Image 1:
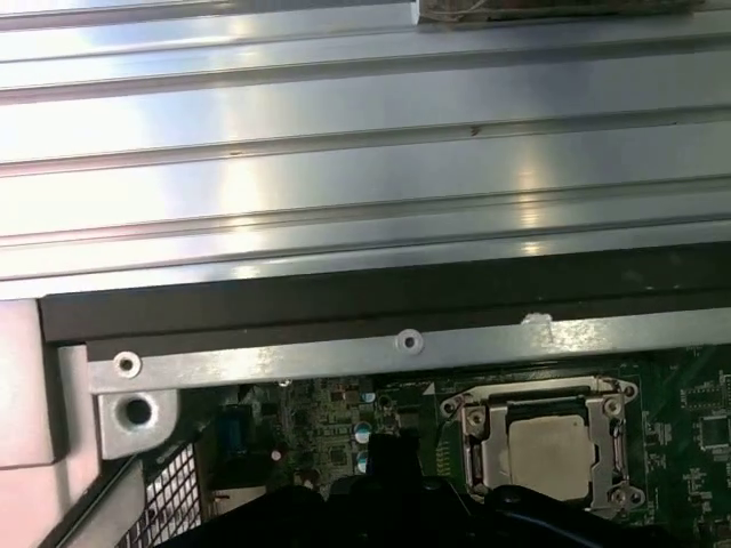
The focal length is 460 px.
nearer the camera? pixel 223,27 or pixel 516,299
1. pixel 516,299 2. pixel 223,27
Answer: 1. pixel 516,299
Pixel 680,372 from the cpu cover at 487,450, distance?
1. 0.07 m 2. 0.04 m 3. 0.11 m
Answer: 3. 0.11 m
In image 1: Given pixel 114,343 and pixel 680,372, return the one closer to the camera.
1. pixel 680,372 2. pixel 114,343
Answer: 2. pixel 114,343
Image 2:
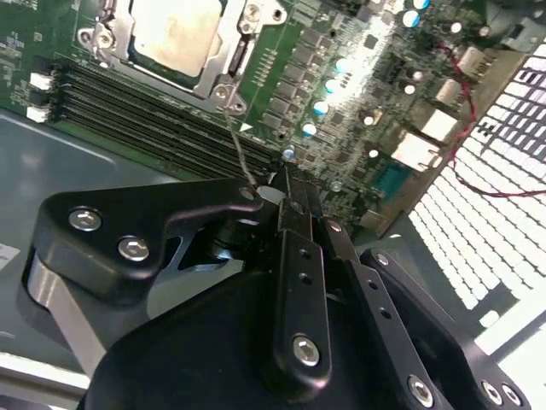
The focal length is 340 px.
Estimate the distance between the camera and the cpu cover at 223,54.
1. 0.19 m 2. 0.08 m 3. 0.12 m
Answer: 1. 0.19 m
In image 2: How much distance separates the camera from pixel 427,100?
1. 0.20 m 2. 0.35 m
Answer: 1. 0.20 m
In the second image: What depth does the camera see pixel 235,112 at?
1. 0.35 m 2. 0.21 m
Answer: 2. 0.21 m
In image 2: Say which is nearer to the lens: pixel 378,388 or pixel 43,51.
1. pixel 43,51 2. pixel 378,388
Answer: 2. pixel 378,388
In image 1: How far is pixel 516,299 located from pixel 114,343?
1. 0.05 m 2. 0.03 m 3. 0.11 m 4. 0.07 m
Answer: 4. 0.07 m
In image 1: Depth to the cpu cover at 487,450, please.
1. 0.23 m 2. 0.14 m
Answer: 1. 0.23 m
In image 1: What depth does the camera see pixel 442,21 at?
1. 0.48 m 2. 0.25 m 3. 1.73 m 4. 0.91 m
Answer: 2. 0.25 m
